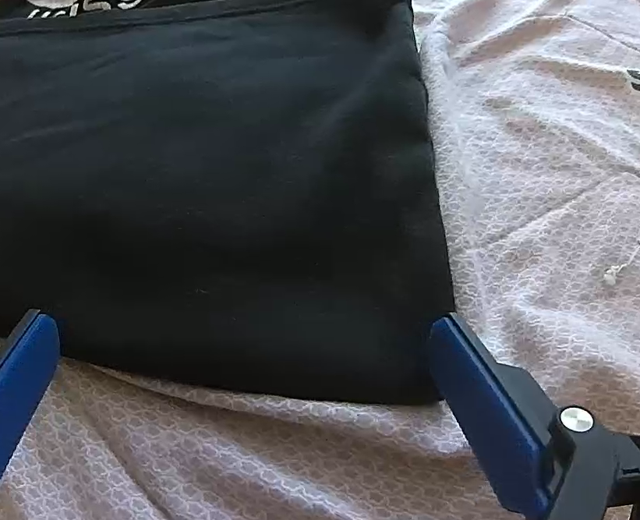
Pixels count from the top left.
I'm trying to figure out how much farther back the point at [143, 26] is than the point at [160, 300]. Any idea in m?
=> 0.091 metres.
I'm trying to figure out how much farther back the point at [283, 350] is than the point at [443, 362]. Any idea in m?
=> 0.023 metres.
How far apart, point to point, are the point at [605, 288] and the point at [283, 350] in m?
=> 0.115 metres.
Along the viewing direction, how far away is the point at [30, 190] in m?
=> 0.150 metres.
The point at [69, 157] is less than 0.3 metres from camera, true? Yes or no?
=> Yes.
Between the point at [143, 26] and the point at [30, 190], what's the distance in m?
=> 0.137 metres.
